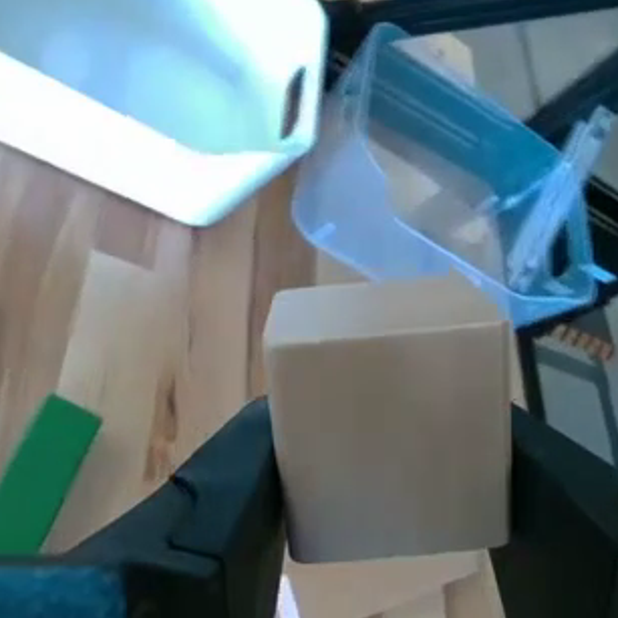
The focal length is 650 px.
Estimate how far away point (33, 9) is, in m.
0.357
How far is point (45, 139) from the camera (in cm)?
30.8
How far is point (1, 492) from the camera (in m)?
0.242
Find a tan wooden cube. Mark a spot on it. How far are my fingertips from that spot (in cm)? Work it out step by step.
Where the fingertips would meet: pixel (385, 431), depth ≈ 11.0 cm
Tan wooden cube: pixel (391, 417), depth ≈ 8.3 cm
Forward = object depth - fingertip depth = 8.3 - 11.0 = -2.7 cm
Right of the fingertips ≈ -0.2 cm
Down from the fingertips ≈ -0.6 cm
Distance = √(forward² + right² + down²) = √((-2.7)² + (-0.2)² + (-0.6)²) = 2.8 cm
